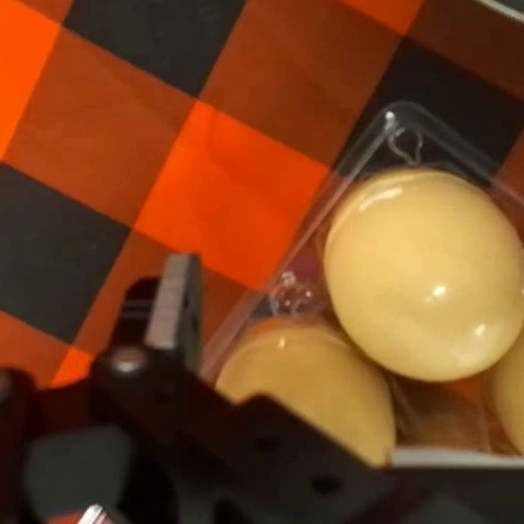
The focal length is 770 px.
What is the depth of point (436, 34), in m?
0.20
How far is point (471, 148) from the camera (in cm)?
20.7
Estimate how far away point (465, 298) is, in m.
0.16
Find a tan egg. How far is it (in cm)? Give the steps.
Pixel: (424, 250)
Opposite edges: (403, 170), (451, 379)
Size in pixels = sqrt((451 - 403)^2 + (379 - 170)^2) = 214 px
True size: about 4.8 cm
Depth = focal length * true size / size in pixels = 770 * 4.8 / 214 = 17.3 cm
